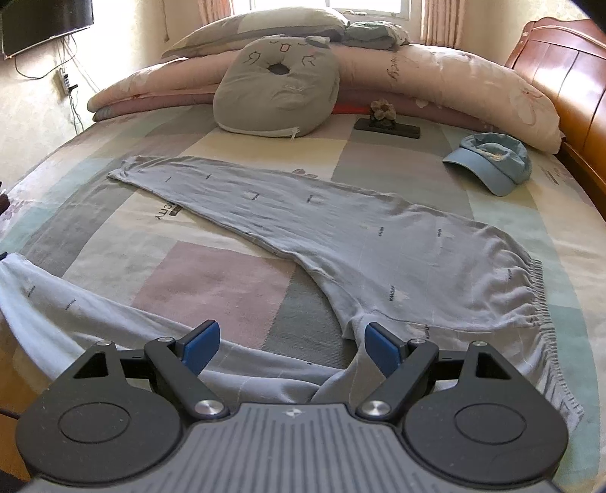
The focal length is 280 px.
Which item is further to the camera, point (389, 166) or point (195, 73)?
point (195, 73)

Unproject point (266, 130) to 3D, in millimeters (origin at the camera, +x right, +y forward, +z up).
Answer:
(-65, 586, 293)

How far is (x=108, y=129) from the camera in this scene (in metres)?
0.841

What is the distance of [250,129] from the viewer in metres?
0.599

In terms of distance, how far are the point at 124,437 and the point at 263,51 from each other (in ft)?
2.683

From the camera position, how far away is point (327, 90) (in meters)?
0.572

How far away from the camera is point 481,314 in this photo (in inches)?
10.02

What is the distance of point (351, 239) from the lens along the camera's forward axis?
1.148ft

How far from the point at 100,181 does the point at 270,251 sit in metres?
0.488

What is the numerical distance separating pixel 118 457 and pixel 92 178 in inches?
28.98

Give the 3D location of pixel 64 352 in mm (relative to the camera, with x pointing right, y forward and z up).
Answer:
(-233, 203, -93)

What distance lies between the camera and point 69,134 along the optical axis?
126.7 centimetres

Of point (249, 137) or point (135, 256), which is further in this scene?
point (249, 137)

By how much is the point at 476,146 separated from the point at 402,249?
396mm

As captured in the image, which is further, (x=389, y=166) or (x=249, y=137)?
(x=249, y=137)

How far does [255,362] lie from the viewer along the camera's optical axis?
24.2 cm

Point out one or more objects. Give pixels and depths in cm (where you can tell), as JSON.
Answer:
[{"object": "blue cap", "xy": [492, 163], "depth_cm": 43.7}, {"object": "grey round cushion", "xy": [277, 99], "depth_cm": 56.6}, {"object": "bedspread", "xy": [220, 281], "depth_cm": 31.6}, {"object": "small dark stand", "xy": [386, 127], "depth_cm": 60.1}, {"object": "wooden headboard", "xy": [568, 76]}]

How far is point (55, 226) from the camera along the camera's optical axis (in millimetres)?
422
